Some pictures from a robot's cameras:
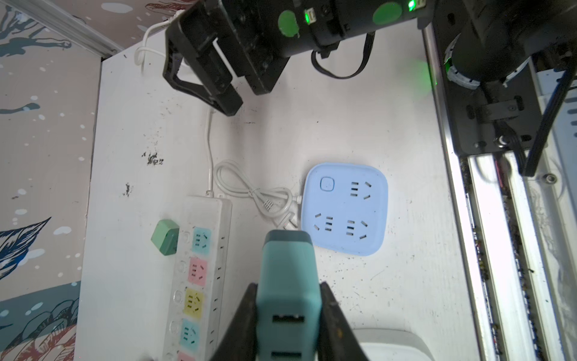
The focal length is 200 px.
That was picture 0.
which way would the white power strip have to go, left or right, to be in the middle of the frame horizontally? right
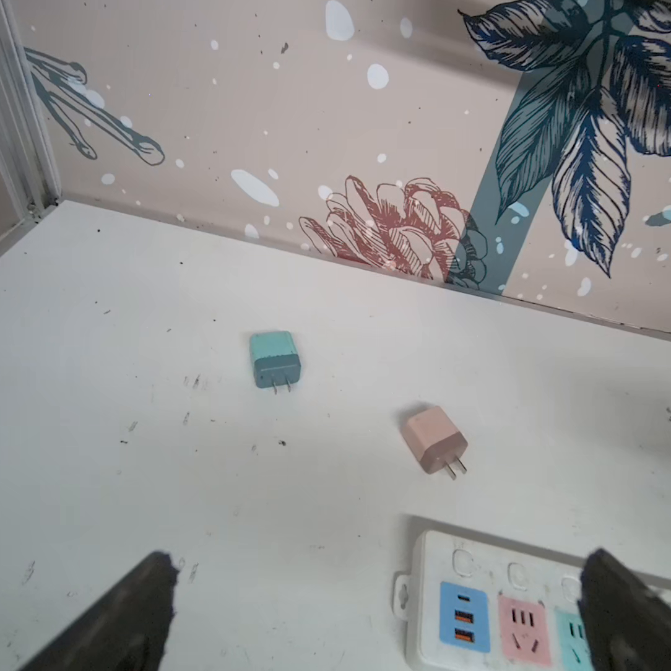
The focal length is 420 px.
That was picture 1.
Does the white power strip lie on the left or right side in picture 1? right
